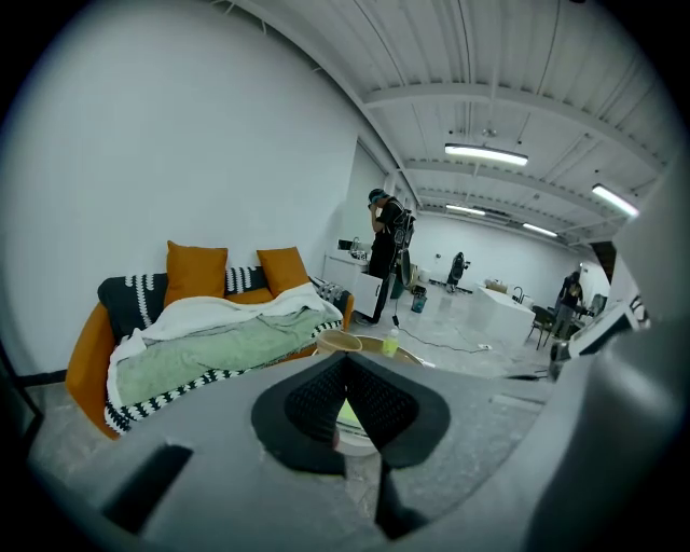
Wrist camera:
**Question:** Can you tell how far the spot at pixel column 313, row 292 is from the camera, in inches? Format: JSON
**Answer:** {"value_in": 54.2}

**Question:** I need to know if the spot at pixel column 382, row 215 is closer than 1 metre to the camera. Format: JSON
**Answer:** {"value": false}

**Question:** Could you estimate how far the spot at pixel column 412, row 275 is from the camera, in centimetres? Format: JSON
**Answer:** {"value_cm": 391.5}

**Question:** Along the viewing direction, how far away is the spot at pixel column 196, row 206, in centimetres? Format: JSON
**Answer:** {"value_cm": 78.3}

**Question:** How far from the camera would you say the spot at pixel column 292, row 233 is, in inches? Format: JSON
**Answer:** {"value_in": 58.6}

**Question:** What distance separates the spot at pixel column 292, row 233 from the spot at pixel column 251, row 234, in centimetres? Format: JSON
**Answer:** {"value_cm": 41.0}

